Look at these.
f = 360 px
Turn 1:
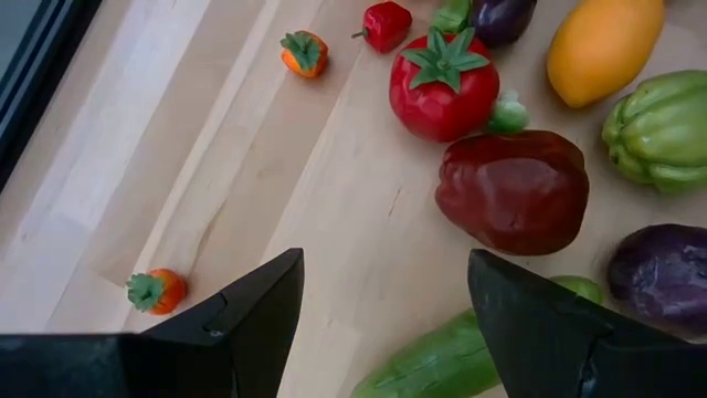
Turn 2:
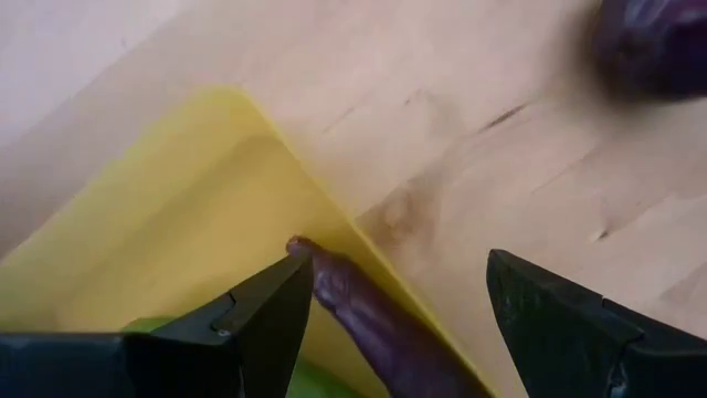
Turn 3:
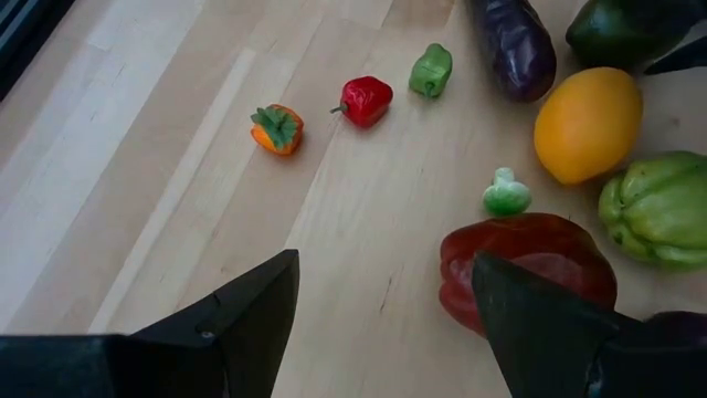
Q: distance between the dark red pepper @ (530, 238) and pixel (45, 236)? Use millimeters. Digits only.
307
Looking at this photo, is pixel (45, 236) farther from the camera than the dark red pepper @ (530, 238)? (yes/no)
Yes.
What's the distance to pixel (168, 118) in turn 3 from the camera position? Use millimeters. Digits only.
264
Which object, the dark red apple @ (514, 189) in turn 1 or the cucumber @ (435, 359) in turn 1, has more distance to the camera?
cucumber
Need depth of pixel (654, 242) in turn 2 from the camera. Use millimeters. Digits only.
202
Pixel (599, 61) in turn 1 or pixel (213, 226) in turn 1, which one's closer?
pixel (599, 61) in turn 1
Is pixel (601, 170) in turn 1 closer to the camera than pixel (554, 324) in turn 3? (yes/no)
No.
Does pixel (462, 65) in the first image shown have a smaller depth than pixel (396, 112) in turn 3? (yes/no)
Yes.
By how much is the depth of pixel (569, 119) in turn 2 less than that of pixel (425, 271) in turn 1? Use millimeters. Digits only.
64
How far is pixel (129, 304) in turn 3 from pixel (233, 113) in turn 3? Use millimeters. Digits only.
148
